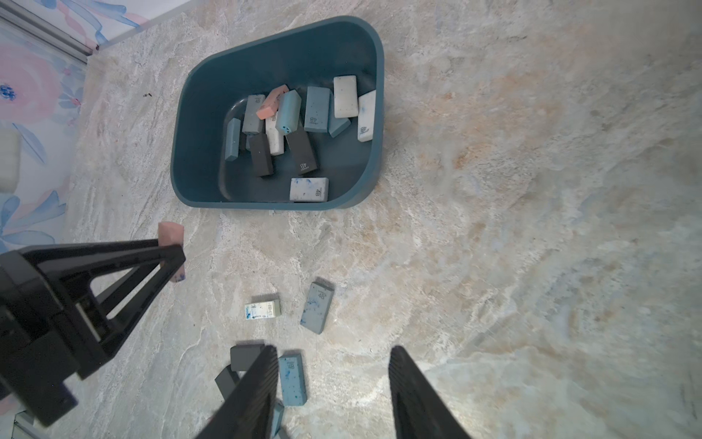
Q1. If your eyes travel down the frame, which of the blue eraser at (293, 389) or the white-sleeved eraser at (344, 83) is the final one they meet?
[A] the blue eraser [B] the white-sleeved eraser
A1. [A] the blue eraser

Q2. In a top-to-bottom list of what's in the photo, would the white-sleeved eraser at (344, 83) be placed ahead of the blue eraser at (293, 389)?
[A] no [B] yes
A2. [B] yes

